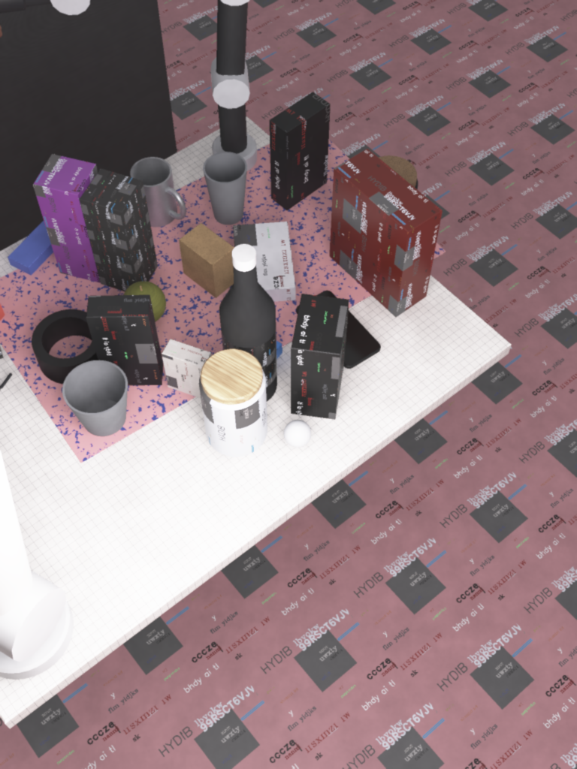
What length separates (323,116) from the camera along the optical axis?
156.8cm

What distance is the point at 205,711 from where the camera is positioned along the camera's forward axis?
184.5 centimetres

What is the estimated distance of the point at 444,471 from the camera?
2.120 metres

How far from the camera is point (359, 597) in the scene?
1.966m

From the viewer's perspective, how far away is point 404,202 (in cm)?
141.1

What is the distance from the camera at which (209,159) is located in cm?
158.9

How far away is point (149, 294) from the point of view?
1497 mm

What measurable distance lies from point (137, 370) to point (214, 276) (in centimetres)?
19.8

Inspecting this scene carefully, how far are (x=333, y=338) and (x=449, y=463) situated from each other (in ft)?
2.922

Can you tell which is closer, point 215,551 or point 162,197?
point 215,551

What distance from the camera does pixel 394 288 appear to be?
1.499 metres

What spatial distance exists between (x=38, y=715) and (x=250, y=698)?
397mm

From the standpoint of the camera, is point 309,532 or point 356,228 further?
point 309,532

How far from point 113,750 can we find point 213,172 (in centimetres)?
105.7

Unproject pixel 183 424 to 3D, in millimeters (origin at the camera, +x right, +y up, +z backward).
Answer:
(-154, -59, -1443)

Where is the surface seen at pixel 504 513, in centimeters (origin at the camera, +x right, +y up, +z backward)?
(45.3, -27.0, -206.6)

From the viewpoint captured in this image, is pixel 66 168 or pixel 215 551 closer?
pixel 215 551
